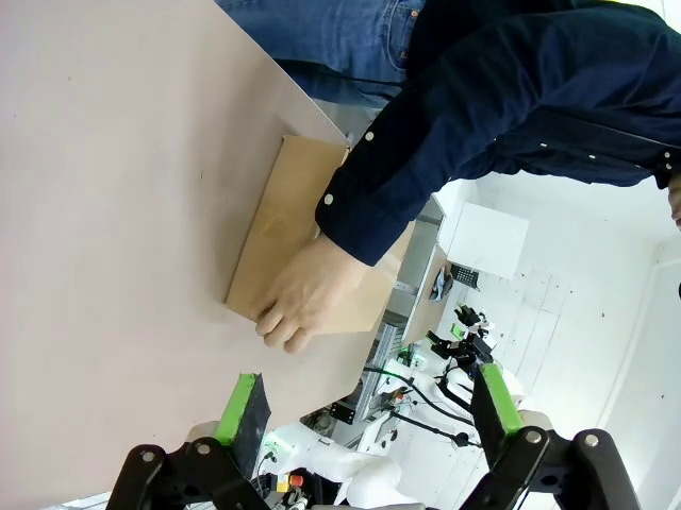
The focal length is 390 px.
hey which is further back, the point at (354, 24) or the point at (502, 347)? the point at (502, 347)
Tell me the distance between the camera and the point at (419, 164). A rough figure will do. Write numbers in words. thirty-eight centimetres
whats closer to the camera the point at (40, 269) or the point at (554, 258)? the point at (40, 269)
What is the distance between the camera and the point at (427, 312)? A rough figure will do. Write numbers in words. two hundred forty-one centimetres
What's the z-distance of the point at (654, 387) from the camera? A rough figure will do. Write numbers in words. two hundred seven centimetres
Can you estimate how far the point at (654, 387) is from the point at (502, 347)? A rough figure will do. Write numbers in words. one hundred forty-seven centimetres
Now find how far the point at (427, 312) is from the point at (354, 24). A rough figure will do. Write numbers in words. two hundred six centimetres
